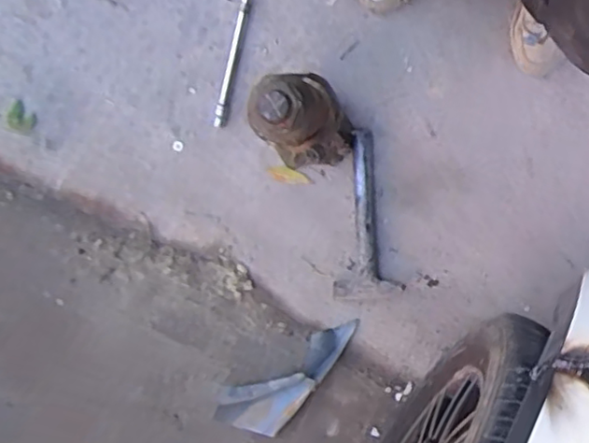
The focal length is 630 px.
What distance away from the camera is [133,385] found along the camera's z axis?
1.179 m

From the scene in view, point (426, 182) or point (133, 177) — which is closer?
point (426, 182)

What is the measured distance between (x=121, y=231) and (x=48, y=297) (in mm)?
155

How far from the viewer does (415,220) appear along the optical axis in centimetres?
109.7

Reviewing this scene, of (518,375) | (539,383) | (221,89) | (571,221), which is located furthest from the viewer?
(221,89)

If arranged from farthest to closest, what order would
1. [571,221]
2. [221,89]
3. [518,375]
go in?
[221,89]
[571,221]
[518,375]

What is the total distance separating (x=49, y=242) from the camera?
4.040 ft

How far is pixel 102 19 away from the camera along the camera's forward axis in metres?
1.195

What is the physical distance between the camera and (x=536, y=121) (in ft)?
3.389

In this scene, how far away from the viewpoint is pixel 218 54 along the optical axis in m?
1.150

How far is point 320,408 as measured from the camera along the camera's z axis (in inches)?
44.85

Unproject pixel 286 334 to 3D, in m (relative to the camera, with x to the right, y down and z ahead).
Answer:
(-0.005, 0.190, 1.159)

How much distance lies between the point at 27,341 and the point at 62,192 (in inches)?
10.01

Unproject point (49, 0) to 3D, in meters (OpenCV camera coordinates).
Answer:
(-0.426, -0.400, 1.202)

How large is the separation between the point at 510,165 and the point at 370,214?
0.259 meters

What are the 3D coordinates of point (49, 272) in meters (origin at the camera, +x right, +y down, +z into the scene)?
(-0.403, 0.077, 1.219)

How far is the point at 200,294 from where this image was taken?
1188 mm

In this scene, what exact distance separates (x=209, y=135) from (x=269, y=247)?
0.225 m

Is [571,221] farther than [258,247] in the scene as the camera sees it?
No

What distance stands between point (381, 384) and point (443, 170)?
0.384 meters

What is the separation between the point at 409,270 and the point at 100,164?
58.5 centimetres

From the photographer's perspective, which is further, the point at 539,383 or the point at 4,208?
the point at 4,208

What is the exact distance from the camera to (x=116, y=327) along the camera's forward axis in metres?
1.189
